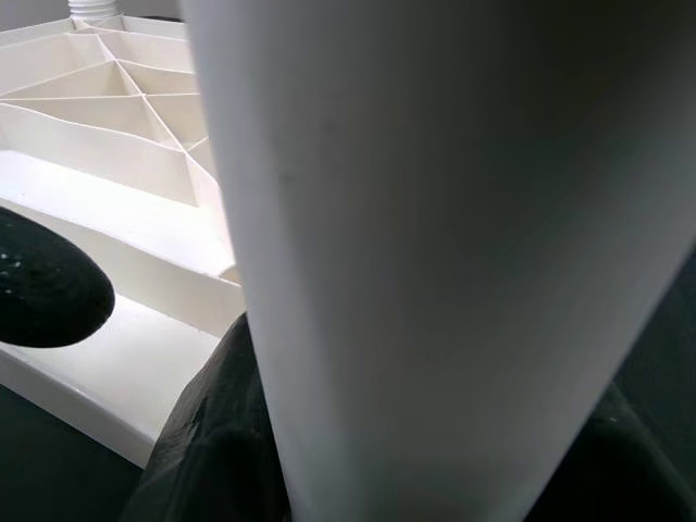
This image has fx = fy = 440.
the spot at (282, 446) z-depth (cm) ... 6
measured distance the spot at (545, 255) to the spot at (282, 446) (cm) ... 4
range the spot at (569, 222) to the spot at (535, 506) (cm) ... 4
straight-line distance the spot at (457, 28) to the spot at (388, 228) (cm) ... 2
